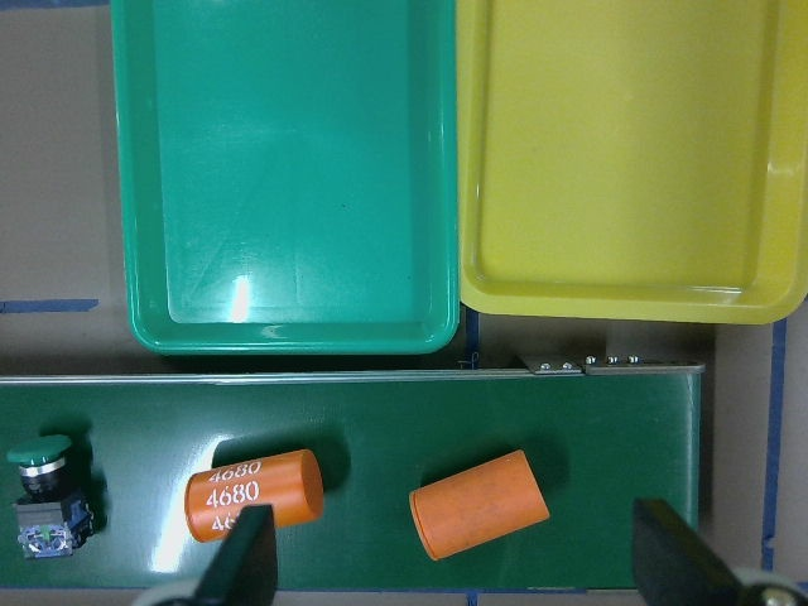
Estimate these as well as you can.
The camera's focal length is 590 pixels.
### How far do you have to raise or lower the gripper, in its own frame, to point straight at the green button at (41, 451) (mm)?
down by 70 mm

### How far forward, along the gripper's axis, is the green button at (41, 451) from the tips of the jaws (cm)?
23.2 cm

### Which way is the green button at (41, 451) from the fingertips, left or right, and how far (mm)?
left by 262 mm

